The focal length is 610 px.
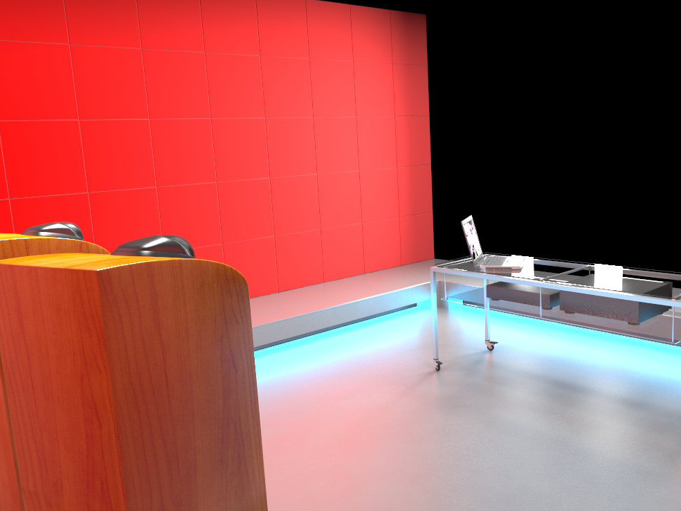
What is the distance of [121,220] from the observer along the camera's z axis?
447 centimetres

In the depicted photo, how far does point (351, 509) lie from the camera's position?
8.04 ft

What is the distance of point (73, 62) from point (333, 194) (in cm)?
242

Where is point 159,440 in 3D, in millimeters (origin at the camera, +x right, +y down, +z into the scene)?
(-205, 210, 694)

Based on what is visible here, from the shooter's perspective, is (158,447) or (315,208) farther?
(315,208)

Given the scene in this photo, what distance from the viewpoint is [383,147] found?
6.00 m

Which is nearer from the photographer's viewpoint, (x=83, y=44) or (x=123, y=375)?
(x=123, y=375)

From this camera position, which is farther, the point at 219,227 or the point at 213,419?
the point at 219,227

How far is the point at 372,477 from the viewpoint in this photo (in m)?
2.69

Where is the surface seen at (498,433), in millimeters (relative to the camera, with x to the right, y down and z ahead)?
(781, 880, 3027)

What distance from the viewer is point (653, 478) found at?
100 inches

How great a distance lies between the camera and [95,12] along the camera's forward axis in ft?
13.9

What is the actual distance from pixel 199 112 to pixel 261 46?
0.81m

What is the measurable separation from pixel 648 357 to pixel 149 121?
3.82 metres

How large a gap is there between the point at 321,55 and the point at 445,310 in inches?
98.9

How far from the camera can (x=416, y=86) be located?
6217mm

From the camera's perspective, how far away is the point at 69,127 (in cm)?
420

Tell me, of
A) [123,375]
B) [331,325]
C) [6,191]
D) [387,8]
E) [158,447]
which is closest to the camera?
[123,375]

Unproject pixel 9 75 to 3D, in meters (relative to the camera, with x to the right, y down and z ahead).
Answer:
(-2.13, -1.15, 3.95)

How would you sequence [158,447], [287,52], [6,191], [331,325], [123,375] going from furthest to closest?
[287,52] > [331,325] > [6,191] > [158,447] > [123,375]

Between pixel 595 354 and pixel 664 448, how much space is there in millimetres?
1324

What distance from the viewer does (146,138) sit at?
4537 mm

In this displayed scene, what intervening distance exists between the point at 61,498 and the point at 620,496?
2332 mm
